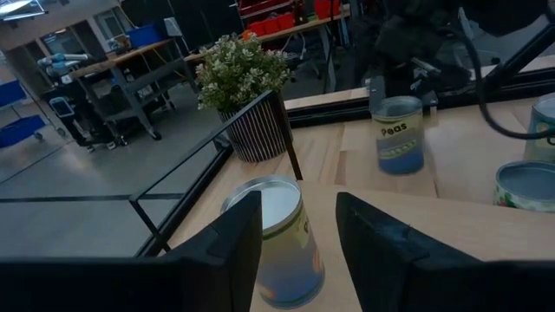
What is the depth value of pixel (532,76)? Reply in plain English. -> I'd say 20.1 inches.
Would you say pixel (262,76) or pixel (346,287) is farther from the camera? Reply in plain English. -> Pixel (262,76), I'd say.
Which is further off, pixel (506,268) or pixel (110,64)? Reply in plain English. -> Pixel (110,64), I'd say.
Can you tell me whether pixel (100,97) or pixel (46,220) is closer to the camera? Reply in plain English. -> That would be pixel (46,220).
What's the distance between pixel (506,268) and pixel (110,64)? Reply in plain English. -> That's roughly 144.1 inches.
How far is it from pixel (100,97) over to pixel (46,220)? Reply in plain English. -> It's about 63.1 inches.
